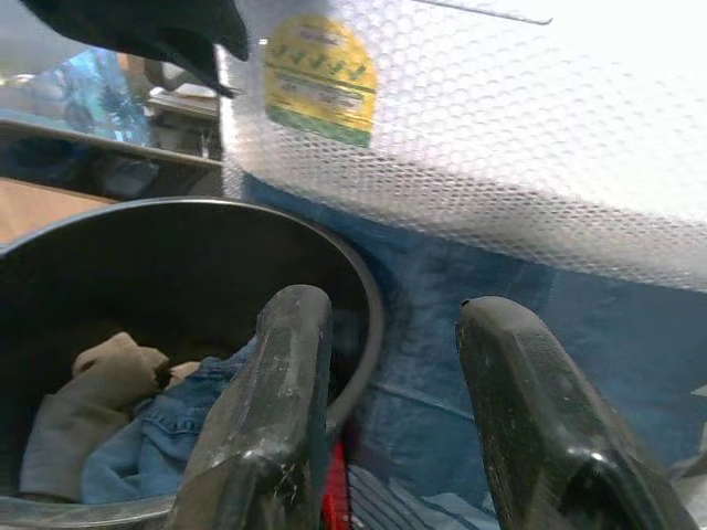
Q: Depth reading at the spot at pixel column 160, row 382 (mm)? No need to be exact.
A: 421 mm
Q: I want to know how far the spot at pixel column 516, row 444 is from the camera. I need it in mm. No need to be exact.
A: 67 mm
Q: What's farther from the viewpoint: the spot at pixel column 136, row 401 or the spot at pixel column 243, row 449?
A: the spot at pixel column 136, row 401
Q: How far away does the spot at pixel column 197, row 49 sit from the point where this was shot (mm)? No need to be exact.
A: 203 mm
Q: The spot at pixel column 130, row 484 and the spot at pixel column 523, row 342: which one is nearer to the camera?
A: the spot at pixel column 523, row 342
